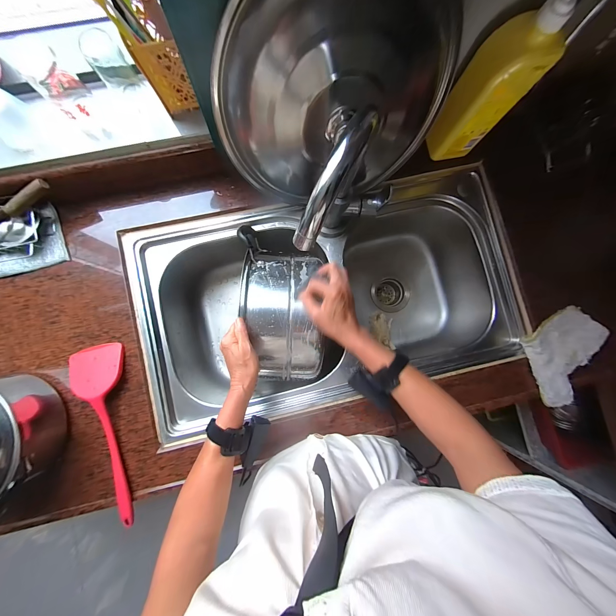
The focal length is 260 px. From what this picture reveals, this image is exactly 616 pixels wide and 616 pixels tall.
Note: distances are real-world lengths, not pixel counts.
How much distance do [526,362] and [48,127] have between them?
971mm

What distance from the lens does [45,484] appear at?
19.40 inches

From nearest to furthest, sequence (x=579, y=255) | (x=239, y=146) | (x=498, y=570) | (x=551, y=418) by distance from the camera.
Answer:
(x=498, y=570) < (x=239, y=146) < (x=579, y=255) < (x=551, y=418)

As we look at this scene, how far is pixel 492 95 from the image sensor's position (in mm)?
402

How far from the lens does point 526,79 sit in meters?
0.39

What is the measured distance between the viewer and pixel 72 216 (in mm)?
524

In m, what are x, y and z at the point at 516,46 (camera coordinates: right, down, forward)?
(0.284, -0.356, 0.358)

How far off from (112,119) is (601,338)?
101.2 centimetres

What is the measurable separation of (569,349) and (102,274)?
3.051ft

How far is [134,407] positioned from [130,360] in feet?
0.29

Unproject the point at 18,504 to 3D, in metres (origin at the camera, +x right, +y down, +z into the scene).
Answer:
(-0.535, 0.363, 0.484)

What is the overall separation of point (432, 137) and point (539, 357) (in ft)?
1.59

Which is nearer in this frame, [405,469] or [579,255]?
[405,469]

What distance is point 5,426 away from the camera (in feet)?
1.26

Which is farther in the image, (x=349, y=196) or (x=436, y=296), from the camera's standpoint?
(x=436, y=296)

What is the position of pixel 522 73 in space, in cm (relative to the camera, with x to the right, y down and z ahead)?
(30.6, -33.5, 37.5)

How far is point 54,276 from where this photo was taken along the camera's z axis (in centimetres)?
51.0

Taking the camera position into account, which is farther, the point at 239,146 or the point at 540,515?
the point at 239,146

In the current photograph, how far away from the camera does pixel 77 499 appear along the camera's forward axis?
48.9cm

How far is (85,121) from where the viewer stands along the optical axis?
0.44 m

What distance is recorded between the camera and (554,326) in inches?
20.98

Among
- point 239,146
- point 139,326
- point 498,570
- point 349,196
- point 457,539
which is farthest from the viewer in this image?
point 139,326

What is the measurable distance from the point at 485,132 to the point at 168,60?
0.54 m
